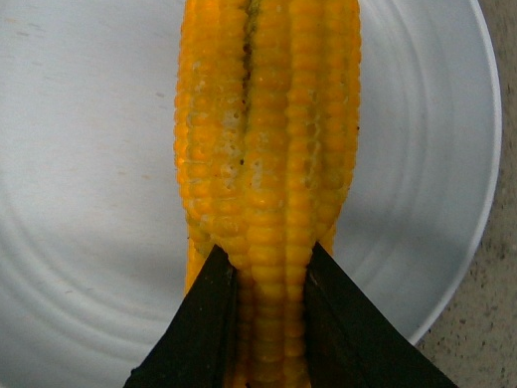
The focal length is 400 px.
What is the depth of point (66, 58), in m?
0.150
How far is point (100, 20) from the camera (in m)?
0.152
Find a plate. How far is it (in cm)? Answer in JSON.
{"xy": [45, 231], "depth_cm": 14.6}
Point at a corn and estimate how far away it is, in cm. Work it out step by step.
Location: (267, 98)
Opposite edges: (175, 144), (355, 151)
Apparent span = sqrt((355 - 175)^2 + (151 - 144)^2) = 180 px
Physical span ≈ 4.1 cm
Depth = focal length * physical span / apparent span = 400 * 4.1 / 180 = 9.1 cm
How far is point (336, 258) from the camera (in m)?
0.156
